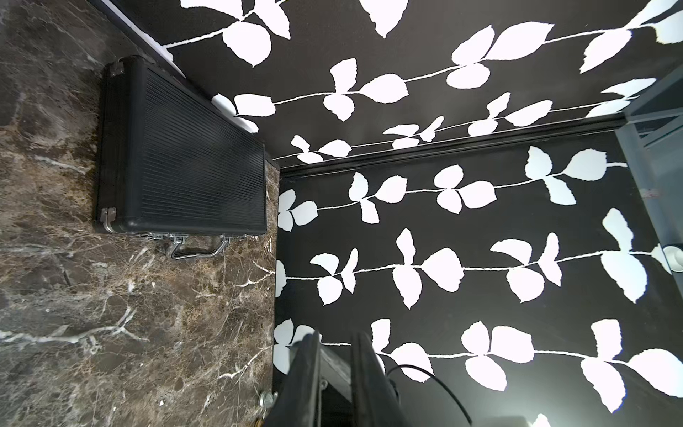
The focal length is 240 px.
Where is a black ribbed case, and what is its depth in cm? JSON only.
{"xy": [181, 180], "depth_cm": 33.7}
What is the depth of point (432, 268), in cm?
66.5
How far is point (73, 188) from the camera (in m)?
0.269
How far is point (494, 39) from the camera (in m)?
0.413
